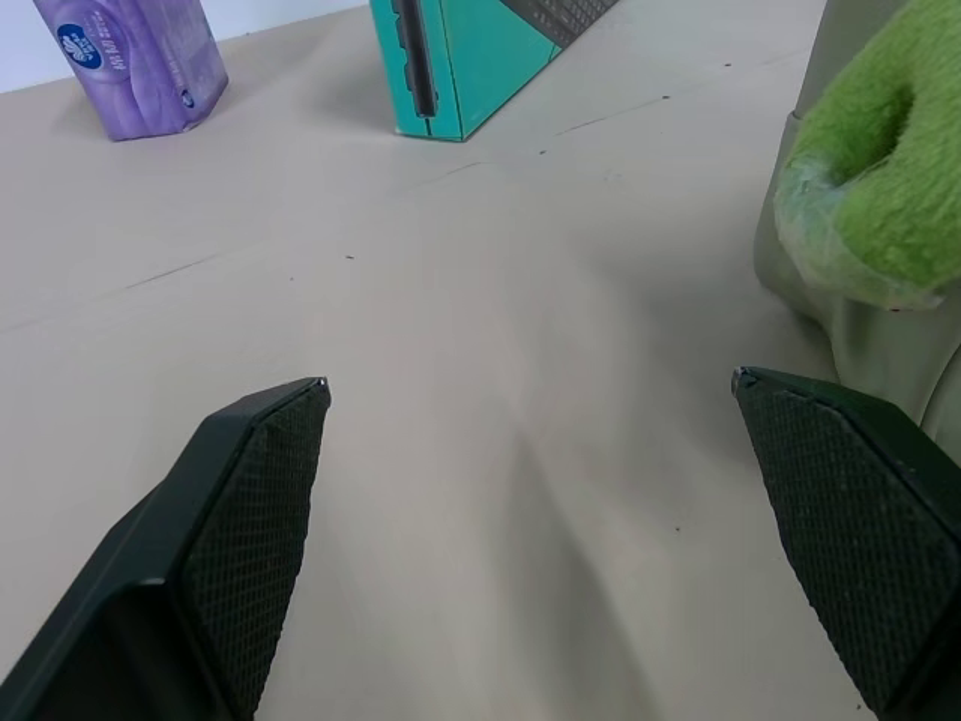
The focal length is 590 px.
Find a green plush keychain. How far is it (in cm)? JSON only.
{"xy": [868, 188], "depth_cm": 9.5}
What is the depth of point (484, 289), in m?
0.232
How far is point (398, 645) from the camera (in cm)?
13.4
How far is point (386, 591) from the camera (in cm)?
14.5
